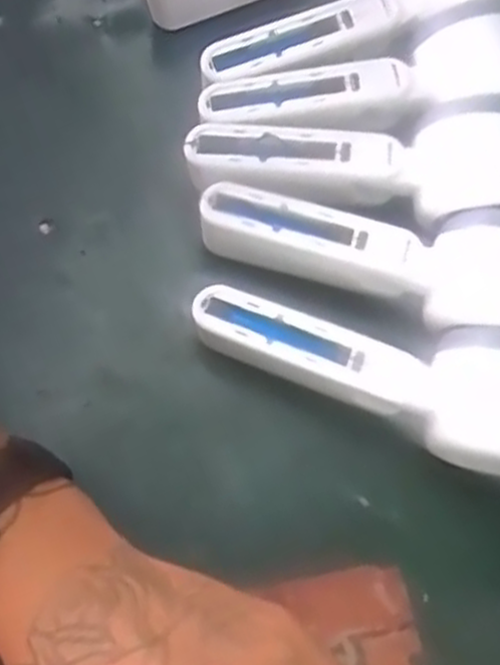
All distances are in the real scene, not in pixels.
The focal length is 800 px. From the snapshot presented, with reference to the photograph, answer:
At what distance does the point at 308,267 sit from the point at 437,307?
6.0 cm

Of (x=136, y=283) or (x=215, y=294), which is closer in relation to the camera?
(x=215, y=294)

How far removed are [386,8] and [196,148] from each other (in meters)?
0.12

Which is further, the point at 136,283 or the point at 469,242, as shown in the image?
the point at 136,283

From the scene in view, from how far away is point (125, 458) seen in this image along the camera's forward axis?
1.219ft

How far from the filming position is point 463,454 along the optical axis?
13.47 inches

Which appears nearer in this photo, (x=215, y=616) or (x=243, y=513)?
(x=215, y=616)

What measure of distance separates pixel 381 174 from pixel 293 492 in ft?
0.50

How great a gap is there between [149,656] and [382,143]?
24.0 cm

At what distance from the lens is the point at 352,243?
1.176 feet

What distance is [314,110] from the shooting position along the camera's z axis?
0.38m

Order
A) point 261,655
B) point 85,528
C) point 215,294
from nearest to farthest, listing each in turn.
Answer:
point 261,655 → point 85,528 → point 215,294

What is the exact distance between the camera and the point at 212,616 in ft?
0.91

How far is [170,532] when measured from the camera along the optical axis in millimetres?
371

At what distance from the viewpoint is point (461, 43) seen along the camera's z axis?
37.4 centimetres

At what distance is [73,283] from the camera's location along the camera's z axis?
389 millimetres

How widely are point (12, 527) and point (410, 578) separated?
0.18m

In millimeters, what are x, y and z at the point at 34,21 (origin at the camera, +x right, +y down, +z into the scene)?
(-119, -172, 422)

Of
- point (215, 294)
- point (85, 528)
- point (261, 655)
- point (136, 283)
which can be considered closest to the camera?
point (261, 655)

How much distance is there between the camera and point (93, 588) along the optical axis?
27.5cm

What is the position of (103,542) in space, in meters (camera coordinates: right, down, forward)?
(-0.054, 0.077, 0.299)

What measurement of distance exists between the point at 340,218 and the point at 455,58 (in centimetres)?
9.7

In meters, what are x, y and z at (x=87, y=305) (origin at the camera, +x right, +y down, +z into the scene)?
(-0.080, -0.014, 0.388)
